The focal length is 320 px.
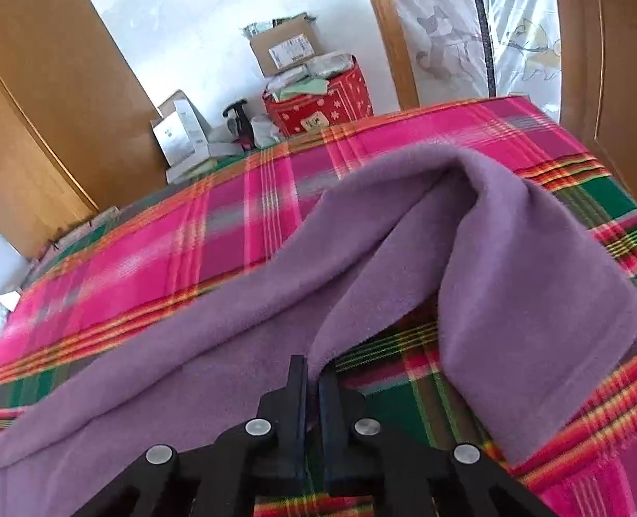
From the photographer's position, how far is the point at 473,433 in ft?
0.336

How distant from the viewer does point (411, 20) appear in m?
0.992

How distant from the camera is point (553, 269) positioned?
122 millimetres

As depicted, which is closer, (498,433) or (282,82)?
(498,433)

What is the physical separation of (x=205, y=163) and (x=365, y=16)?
771mm

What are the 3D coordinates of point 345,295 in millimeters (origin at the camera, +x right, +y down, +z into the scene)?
(11, 16, 137)

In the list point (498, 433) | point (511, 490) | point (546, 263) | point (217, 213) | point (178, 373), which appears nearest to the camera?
point (511, 490)

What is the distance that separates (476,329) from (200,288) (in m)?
0.171

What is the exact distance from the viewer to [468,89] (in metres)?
1.184

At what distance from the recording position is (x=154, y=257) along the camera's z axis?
0.823 ft

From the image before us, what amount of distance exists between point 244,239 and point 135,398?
0.132 metres

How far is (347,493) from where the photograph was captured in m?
0.060

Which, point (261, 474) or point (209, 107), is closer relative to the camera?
point (261, 474)

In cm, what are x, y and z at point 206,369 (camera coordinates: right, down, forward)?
(-5.7, 5.6, 15.0)

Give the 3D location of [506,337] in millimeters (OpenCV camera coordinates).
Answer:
(81, 33, 116)

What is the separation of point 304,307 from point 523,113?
269mm

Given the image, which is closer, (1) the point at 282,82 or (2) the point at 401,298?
(2) the point at 401,298

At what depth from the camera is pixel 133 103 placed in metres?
1.017

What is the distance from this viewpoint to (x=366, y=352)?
0.141 m

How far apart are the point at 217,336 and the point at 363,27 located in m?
1.097

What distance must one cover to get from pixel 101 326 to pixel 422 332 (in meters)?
0.246

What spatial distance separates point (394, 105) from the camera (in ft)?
3.483

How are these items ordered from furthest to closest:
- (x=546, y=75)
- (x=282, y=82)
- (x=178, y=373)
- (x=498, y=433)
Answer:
(x=546, y=75), (x=282, y=82), (x=178, y=373), (x=498, y=433)
